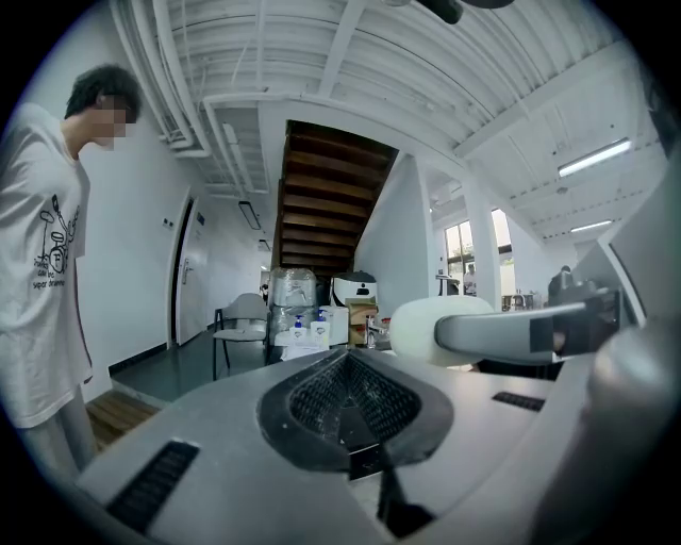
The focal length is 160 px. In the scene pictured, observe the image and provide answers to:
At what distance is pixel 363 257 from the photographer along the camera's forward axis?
258.8 centimetres

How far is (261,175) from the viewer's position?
2.133 metres

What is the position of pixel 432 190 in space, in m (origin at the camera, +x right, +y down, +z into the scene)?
(1.361, -1.278, 2.143)

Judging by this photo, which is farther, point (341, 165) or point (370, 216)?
point (370, 216)

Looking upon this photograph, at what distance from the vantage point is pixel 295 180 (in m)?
1.722

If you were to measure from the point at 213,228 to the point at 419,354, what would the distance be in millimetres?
3281

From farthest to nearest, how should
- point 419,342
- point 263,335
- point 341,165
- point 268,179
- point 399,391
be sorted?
point 268,179, point 341,165, point 263,335, point 419,342, point 399,391

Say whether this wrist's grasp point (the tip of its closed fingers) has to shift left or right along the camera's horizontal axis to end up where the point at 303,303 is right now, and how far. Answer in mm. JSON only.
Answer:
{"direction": "left", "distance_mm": 456}

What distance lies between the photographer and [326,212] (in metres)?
2.210

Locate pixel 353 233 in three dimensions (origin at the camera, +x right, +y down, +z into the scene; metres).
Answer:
(0.151, -0.619, 2.505)

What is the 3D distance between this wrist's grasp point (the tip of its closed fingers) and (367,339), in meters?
0.785

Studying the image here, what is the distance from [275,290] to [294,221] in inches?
39.72

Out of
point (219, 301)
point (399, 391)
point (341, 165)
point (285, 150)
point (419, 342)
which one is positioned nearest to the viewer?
point (399, 391)

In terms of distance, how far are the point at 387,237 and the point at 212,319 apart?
3.294 meters

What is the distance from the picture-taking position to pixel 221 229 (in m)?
2.592

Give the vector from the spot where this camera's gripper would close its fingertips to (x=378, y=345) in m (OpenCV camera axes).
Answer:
(0.177, 0.344, 0.711)

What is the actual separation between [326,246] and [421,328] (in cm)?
268.6

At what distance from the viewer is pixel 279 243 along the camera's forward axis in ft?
7.742

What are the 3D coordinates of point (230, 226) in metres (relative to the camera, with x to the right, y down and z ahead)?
(-2.428, -0.991, 2.942)

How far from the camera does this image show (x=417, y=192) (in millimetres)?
1481

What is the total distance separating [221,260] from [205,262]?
23.01 inches

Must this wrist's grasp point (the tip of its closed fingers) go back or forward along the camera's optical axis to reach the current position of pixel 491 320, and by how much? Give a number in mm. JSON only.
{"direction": "back", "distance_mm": 36}

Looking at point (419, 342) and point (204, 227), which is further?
point (204, 227)

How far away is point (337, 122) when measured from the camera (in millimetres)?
1162

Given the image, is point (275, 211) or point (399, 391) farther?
point (275, 211)

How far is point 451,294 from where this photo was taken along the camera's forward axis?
1706mm

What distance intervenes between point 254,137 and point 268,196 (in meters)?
1.222
